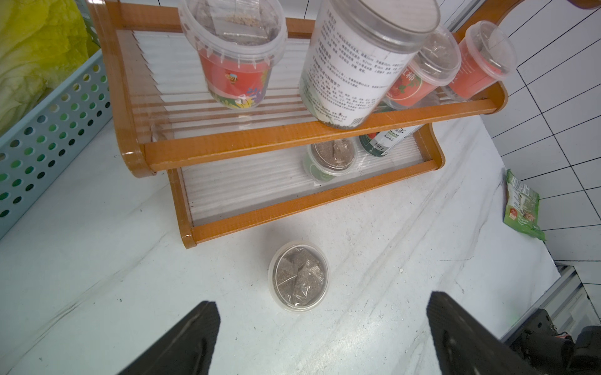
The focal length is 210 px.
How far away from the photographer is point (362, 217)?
1.261 ft

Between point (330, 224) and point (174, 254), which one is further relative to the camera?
point (330, 224)

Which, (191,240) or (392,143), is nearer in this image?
(191,240)

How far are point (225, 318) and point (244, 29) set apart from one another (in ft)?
0.977

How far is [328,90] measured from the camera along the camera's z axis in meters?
0.180

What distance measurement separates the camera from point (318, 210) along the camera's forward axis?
359mm

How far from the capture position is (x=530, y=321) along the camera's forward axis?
42.9 centimetres

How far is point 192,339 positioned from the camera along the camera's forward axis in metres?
0.073

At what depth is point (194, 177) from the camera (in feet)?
0.986

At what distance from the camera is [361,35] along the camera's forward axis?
0.455 ft

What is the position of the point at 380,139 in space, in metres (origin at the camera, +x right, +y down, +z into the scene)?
(0.124, -0.078, 0.363)

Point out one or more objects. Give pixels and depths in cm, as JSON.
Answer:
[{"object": "green cup", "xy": [330, 158], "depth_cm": 30.4}, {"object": "white jar", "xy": [354, 65], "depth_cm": 15.5}, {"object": "set-down cup", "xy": [299, 276], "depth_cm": 25.8}]

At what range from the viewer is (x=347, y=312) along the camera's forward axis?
0.328 meters

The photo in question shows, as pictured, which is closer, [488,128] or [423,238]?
[423,238]

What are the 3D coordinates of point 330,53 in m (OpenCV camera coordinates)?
(0.016, -0.095, 0.159)

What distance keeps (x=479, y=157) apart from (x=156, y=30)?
2.258ft

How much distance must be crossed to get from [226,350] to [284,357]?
0.077m

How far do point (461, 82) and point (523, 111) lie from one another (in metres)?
0.459
